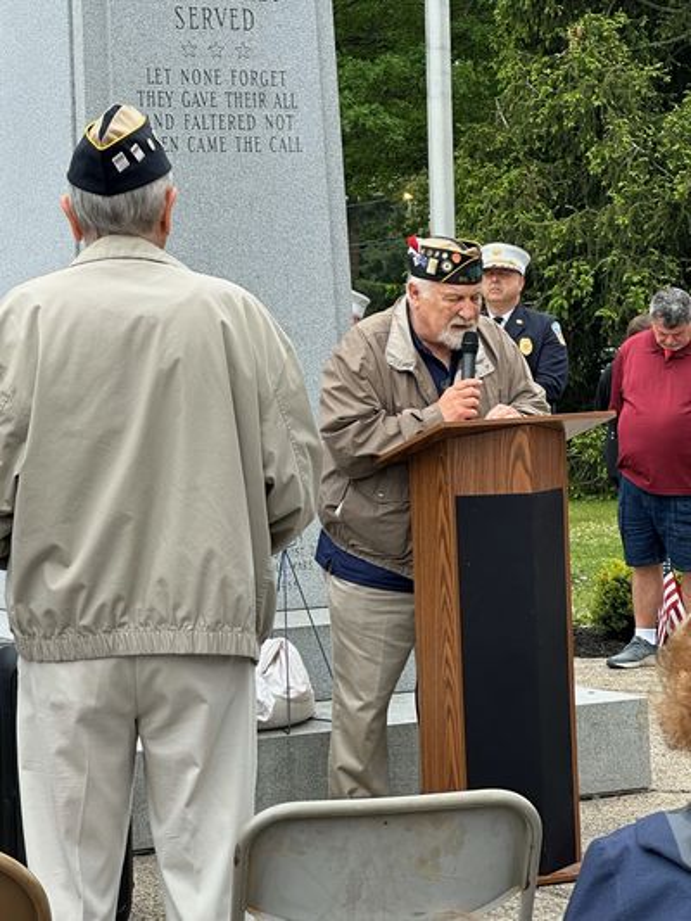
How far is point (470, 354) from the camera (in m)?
9.302
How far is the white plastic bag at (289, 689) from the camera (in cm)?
1075.8
